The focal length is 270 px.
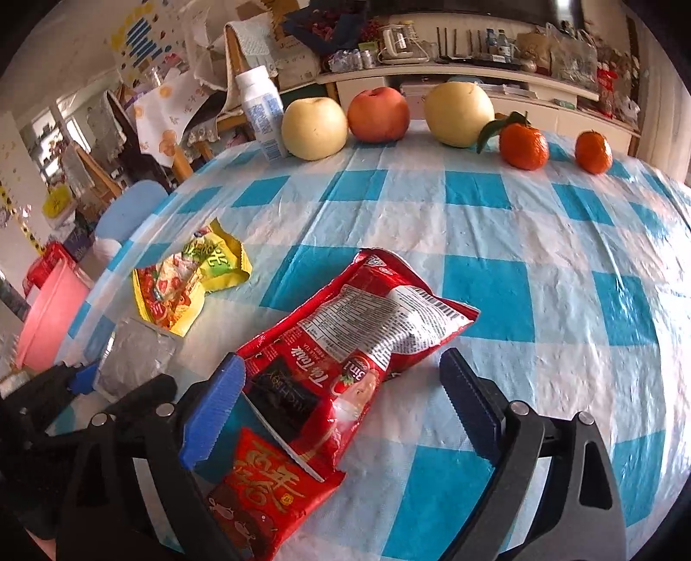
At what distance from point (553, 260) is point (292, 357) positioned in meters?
0.17

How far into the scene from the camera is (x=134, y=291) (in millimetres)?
162

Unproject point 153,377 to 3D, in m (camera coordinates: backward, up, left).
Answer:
(-0.110, -0.052, 0.102)

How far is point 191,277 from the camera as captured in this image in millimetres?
169

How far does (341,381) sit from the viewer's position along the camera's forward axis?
0.331 feet

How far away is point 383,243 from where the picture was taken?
17.8cm

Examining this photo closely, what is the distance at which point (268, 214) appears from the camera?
0.780 feet

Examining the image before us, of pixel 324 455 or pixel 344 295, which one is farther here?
pixel 344 295

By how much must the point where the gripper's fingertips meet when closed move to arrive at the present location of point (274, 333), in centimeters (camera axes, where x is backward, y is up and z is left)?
(-0.8, 0.9, 3.7)

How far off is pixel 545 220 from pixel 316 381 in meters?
0.20

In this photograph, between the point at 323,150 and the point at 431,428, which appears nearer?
the point at 431,428

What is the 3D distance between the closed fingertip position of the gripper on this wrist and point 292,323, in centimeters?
3.4

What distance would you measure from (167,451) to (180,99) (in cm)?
149.8

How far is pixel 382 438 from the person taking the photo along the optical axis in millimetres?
102

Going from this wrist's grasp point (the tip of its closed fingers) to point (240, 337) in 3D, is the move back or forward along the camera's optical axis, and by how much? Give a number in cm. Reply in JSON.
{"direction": "forward", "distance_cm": 2.6}

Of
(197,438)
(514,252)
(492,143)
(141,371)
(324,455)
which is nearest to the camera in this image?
(197,438)

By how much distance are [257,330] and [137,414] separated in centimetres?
9.0

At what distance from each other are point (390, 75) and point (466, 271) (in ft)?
4.19

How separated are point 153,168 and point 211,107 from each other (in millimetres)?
474

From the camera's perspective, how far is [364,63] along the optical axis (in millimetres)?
917

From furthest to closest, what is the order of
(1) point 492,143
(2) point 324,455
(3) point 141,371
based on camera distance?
(1) point 492,143, (3) point 141,371, (2) point 324,455

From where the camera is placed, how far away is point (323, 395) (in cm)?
10.1

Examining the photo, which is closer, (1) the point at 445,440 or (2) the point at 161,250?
(1) the point at 445,440

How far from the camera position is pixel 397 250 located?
17.1cm

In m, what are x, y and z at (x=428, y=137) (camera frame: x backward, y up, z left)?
(-0.279, 0.178, -0.107)

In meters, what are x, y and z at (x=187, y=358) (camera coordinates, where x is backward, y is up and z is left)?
(-0.152, -0.052, 0.104)

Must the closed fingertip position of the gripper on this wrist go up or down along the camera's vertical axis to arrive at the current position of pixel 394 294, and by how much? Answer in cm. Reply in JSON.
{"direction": "up", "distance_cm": 3.0}
